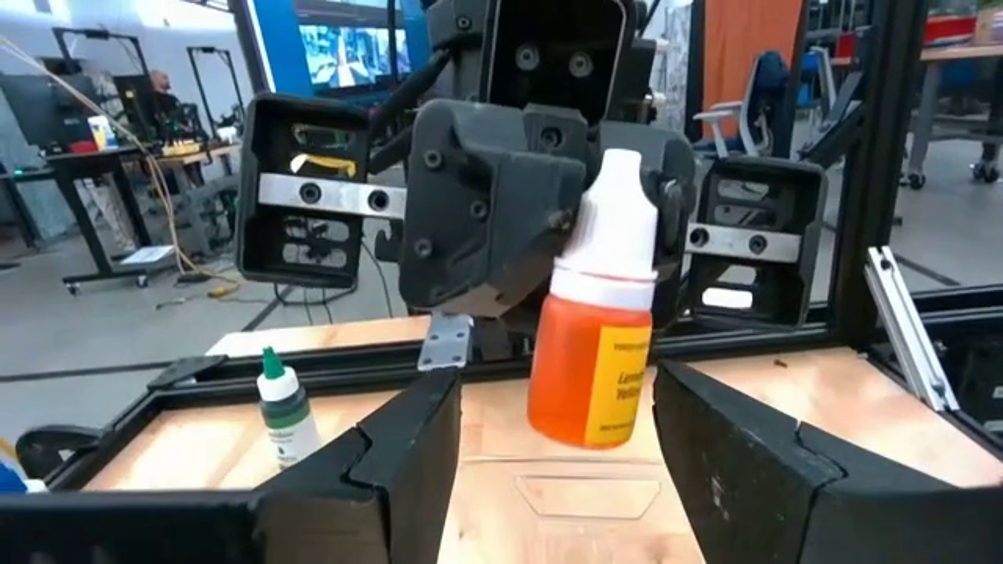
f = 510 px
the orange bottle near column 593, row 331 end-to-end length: 1.8 in
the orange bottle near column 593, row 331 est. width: 0.6 in
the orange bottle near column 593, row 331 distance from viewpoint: 3.0 in
